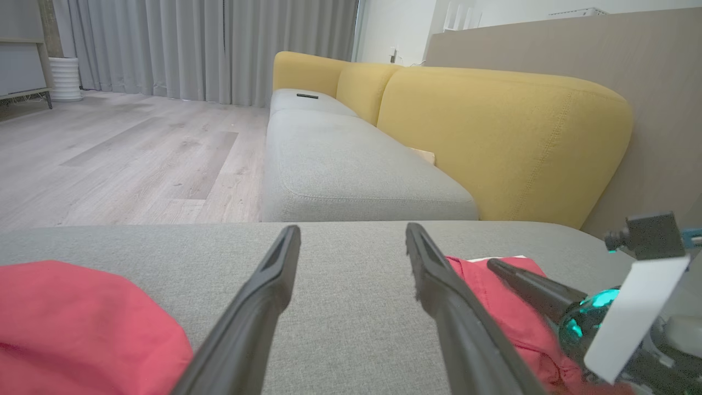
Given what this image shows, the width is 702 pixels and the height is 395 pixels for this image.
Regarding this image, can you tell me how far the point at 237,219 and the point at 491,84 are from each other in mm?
1003

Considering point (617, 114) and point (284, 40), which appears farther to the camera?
point (284, 40)

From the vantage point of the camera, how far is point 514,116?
700 mm

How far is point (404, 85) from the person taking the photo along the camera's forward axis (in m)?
1.324

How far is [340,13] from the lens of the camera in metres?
3.102

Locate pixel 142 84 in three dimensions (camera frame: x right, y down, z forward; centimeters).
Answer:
(-234.4, -140.1, 291.3)

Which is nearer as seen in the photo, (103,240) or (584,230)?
(103,240)

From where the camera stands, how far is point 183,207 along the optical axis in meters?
1.063

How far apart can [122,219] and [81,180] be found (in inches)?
17.21

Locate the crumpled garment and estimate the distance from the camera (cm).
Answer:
[81, 324], 16.9 cm

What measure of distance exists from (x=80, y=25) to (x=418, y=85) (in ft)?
11.774

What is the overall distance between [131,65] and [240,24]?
49.77 inches

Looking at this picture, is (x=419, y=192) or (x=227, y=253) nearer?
(x=227, y=253)

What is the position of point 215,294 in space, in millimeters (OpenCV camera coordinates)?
(-129, 81, 252)

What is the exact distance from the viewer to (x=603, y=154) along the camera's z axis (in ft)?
2.136

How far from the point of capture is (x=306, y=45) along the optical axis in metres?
3.176

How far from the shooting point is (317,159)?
2.378 feet

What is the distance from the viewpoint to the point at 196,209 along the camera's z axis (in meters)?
1.071
